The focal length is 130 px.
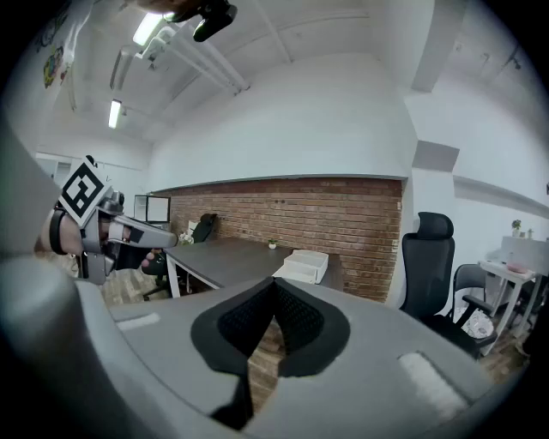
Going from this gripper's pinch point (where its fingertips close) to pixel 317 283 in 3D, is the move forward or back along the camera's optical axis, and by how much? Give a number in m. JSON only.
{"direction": "forward", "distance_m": 0.456}

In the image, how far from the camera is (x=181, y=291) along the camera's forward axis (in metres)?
1.290

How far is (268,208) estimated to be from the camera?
1.309 m

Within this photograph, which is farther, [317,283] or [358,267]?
[358,267]

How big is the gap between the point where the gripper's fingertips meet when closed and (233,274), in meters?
0.602

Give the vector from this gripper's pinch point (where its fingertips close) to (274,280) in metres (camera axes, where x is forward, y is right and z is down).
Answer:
(-0.005, 0.007, 0.001)

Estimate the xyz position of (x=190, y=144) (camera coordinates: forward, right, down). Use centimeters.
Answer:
(181.1, -141.9, -121.2)

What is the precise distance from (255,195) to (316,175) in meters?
0.672

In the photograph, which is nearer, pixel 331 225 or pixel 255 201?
pixel 331 225

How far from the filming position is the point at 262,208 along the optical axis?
1339 mm

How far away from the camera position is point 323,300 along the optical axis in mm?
70

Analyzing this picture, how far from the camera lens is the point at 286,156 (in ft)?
3.570

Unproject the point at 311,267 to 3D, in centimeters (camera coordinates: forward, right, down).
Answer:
(57.6, 17.5, 24.1)

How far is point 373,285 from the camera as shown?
0.875m

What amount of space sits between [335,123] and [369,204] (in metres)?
0.735

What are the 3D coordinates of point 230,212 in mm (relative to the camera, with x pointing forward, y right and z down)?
(1534, -541, -46)

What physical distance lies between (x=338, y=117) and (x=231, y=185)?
1.341 m

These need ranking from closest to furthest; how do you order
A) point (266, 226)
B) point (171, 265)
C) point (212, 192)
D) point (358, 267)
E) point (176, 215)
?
1. point (171, 265)
2. point (358, 267)
3. point (266, 226)
4. point (212, 192)
5. point (176, 215)

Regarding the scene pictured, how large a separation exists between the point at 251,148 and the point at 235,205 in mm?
664

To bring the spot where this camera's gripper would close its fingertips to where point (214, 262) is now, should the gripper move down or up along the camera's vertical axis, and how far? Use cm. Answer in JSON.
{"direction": "down", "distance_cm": 23.6}

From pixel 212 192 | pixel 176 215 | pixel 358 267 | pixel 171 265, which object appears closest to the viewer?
pixel 171 265

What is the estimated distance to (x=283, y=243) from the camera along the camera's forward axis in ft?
4.055

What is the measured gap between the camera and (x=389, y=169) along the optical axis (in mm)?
742

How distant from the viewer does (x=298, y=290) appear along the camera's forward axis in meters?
0.087

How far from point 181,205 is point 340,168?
8.335ft

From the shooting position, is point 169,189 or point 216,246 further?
point 169,189

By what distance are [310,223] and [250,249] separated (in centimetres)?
57.2
